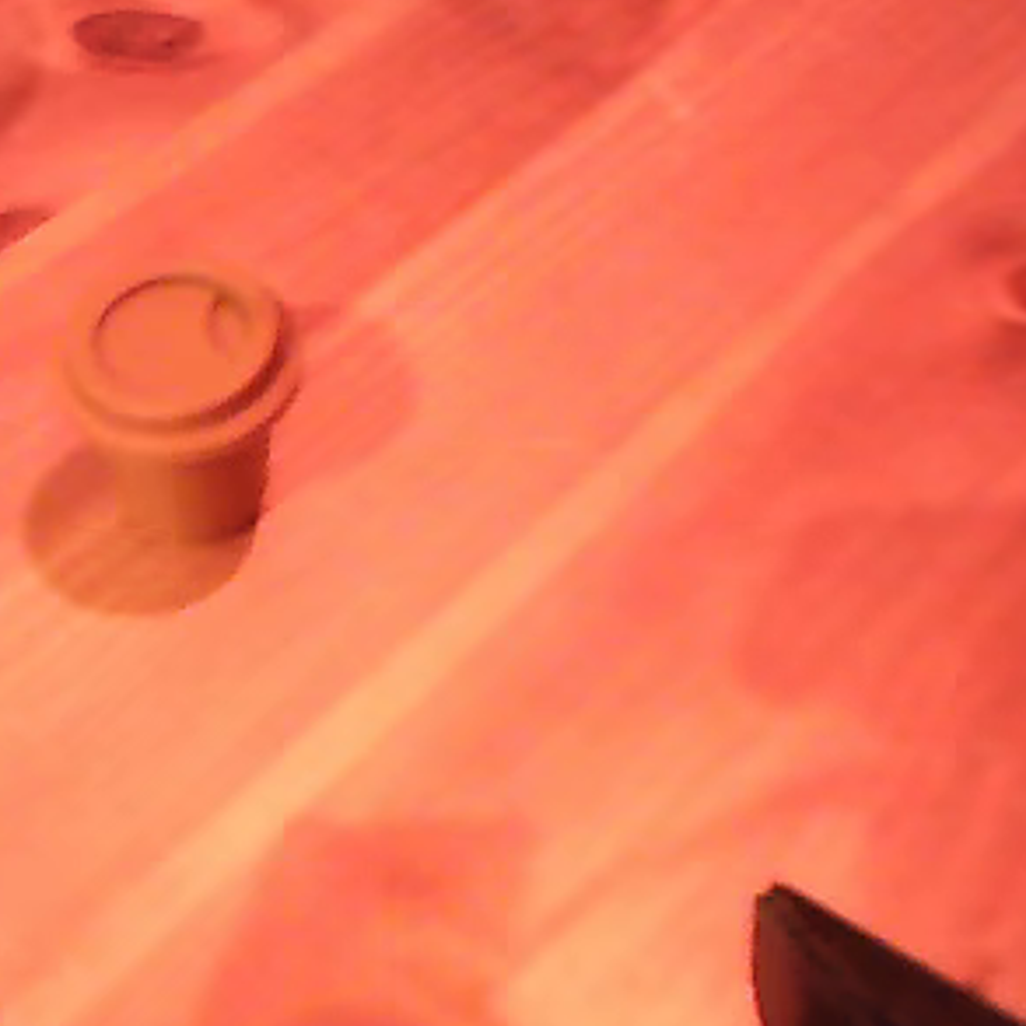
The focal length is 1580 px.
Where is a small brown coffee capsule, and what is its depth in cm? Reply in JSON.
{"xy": [180, 362], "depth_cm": 18.9}
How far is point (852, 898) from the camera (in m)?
0.184
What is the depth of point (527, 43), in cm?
26.8
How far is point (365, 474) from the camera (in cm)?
22.0
